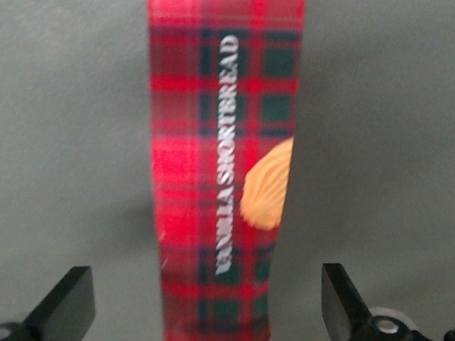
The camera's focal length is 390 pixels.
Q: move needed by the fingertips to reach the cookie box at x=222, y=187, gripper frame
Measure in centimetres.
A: Right by 0.9 cm, then up by 4.8 cm, then back by 4.5 cm
